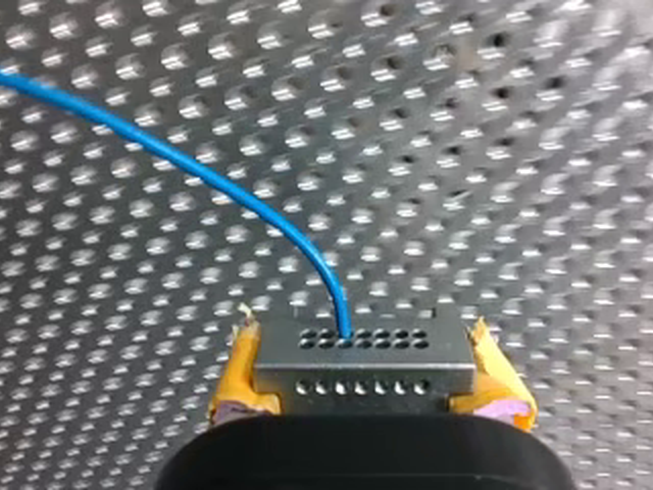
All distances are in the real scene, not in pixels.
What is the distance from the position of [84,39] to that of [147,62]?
25mm

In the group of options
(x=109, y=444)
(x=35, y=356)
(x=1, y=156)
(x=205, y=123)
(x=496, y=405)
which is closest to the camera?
(x=496, y=405)

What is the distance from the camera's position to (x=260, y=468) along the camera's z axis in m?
0.079

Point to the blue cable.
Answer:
(172, 154)

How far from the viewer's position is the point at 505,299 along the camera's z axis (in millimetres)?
281

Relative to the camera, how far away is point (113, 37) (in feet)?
0.807

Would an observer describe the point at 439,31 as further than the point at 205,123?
No

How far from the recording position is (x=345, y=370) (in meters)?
0.113

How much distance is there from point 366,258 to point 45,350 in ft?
0.621

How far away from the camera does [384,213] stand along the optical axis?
26.7cm

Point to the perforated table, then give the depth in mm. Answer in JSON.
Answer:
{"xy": [592, 205], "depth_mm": 252}

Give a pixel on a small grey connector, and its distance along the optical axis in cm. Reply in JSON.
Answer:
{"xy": [364, 354], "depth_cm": 11.7}

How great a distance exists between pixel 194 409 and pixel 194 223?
0.122 metres

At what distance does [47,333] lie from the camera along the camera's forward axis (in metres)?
0.337

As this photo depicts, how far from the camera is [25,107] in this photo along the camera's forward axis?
0.267 metres

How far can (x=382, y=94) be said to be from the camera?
0.241 meters

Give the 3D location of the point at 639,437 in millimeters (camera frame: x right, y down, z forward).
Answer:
(164, 101, 314)

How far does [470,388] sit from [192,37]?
0.601ft

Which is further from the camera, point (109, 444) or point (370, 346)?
point (109, 444)

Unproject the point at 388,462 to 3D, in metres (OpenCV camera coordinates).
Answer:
(0.008, 0.027, 0.076)
